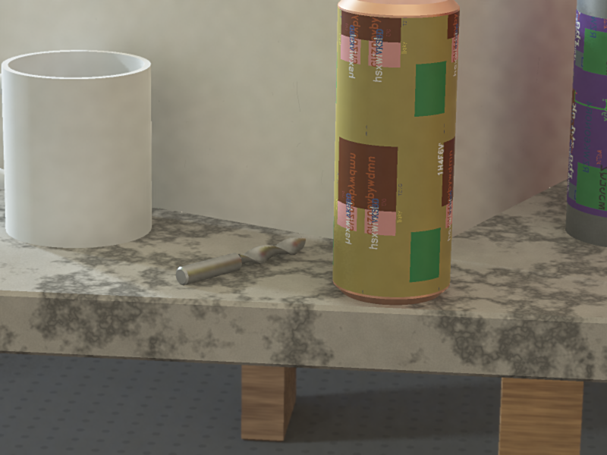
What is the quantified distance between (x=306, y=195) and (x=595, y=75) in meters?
0.152

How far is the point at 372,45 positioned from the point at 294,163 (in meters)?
0.147

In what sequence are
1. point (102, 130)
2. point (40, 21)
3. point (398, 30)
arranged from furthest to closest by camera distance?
point (40, 21) > point (102, 130) > point (398, 30)

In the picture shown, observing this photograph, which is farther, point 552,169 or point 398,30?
point 552,169

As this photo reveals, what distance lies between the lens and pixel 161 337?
0.904 metres

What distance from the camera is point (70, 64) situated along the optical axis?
3.343 ft

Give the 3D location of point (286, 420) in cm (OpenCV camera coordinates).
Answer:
(-2.5, 28.3, 297.1)

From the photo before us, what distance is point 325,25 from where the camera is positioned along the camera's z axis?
3.183ft

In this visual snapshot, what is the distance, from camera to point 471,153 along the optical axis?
39.60 inches

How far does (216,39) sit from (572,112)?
0.179m

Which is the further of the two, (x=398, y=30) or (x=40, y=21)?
(x=40, y=21)

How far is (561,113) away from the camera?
109.6cm

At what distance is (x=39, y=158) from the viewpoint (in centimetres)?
96.5

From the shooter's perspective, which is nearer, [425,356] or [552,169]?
[425,356]

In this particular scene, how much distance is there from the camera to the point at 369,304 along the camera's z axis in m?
0.896

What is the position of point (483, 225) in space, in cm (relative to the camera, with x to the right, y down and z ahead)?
(9.1, -0.1, 102.3)

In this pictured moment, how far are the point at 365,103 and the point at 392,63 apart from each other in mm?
22

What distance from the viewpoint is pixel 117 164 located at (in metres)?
0.970

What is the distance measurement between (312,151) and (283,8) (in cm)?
7.1

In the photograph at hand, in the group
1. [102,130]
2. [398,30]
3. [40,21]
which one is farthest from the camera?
[40,21]

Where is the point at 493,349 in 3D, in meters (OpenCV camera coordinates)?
(0.084, 0.054, 0.889)

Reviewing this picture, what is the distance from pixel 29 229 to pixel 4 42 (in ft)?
0.462

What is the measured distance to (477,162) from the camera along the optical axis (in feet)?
3.325
